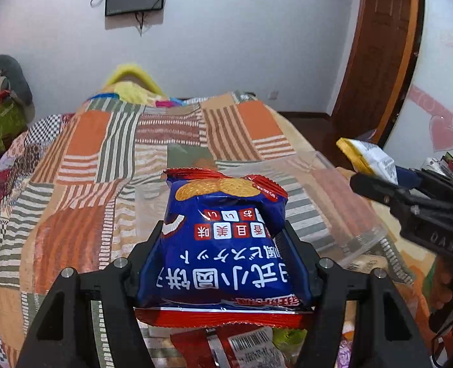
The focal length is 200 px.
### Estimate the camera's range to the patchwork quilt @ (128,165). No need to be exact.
Roughly 429 mm.

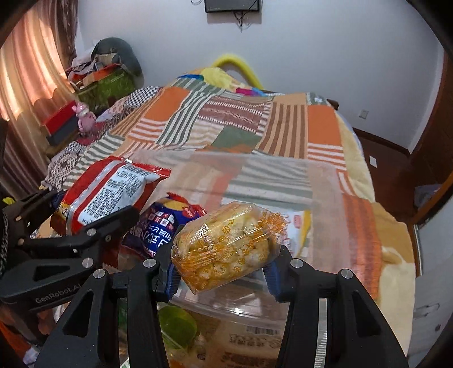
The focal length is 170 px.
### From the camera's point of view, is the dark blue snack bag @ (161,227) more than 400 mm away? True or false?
False.

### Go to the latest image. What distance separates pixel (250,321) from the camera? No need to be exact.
Roughly 134 mm.

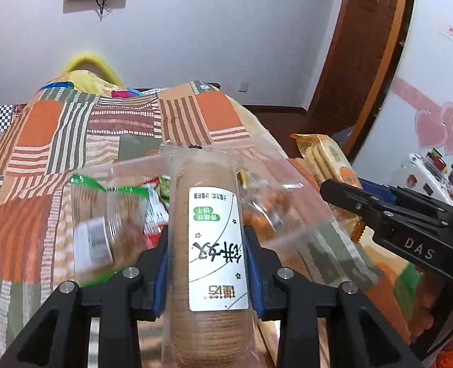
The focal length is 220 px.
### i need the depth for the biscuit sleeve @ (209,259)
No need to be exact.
Roughly 90 mm.

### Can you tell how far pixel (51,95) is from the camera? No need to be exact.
Roughly 479 mm.

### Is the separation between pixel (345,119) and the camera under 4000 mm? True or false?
True.

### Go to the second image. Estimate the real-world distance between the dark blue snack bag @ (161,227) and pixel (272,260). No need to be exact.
Roughly 119 mm.

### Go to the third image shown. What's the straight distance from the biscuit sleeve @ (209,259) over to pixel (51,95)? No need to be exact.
Roughly 731 mm.

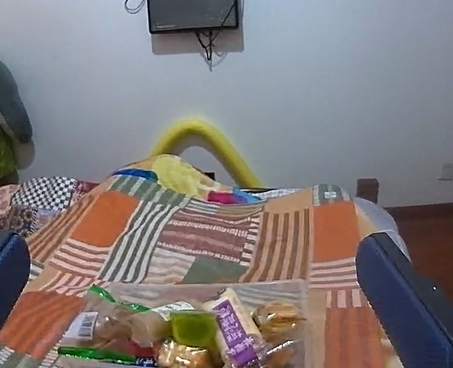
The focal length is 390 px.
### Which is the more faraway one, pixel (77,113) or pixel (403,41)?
Pixel (77,113).

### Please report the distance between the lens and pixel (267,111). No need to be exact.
Roughly 1742 mm.

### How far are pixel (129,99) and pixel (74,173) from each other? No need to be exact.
Roughly 516 mm.

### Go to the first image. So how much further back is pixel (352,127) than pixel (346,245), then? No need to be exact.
Roughly 1512 mm.

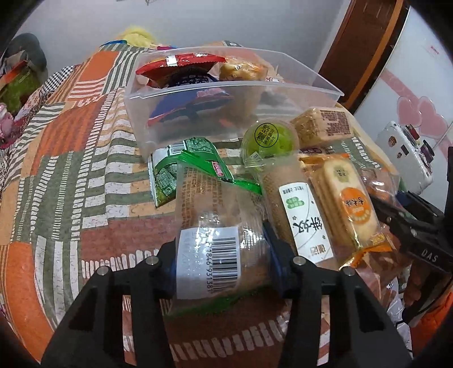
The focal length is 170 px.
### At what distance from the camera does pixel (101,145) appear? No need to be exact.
Roughly 184 mm.

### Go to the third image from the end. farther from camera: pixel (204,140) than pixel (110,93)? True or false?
False.

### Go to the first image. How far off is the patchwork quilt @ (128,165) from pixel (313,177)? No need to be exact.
Roughly 404 mm.

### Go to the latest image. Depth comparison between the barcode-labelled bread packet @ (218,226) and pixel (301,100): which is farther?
Pixel (301,100).

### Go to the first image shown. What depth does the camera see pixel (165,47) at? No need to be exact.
Roughly 1103 mm.

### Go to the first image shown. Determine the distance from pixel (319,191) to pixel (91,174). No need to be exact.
Roughly 501 mm.

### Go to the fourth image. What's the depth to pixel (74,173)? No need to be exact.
Roughly 1951 mm.

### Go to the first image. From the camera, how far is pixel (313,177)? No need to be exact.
Roughly 329 mm.

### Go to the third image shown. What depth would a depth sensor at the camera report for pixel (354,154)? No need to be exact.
Roughly 1216 mm.

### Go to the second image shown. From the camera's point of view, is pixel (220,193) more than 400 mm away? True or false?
False.

